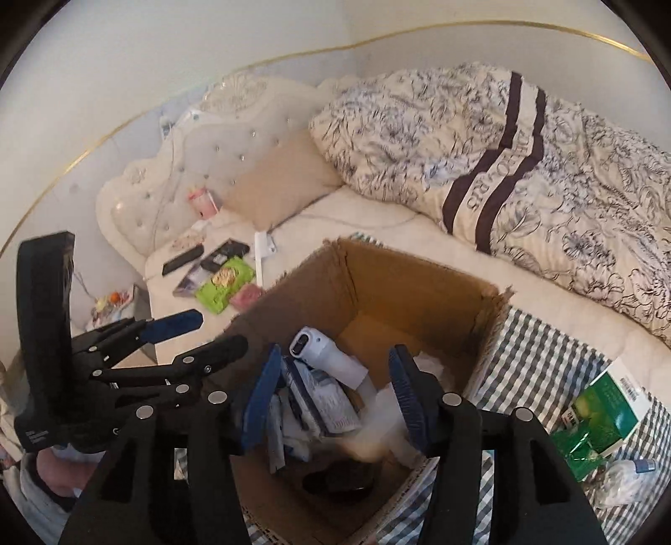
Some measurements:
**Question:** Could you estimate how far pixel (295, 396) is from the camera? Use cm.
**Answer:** It's roughly 28.0 cm from the lens.

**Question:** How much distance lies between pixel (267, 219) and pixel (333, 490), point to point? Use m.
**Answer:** Best guess: 0.688 m.

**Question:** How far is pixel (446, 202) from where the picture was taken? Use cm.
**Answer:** Somewhere near 49.1 cm.

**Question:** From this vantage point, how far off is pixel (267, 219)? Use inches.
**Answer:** Estimated at 28.7 in.

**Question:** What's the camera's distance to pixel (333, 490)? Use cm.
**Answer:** 21.2 cm.

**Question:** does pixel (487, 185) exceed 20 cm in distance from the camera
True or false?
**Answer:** True

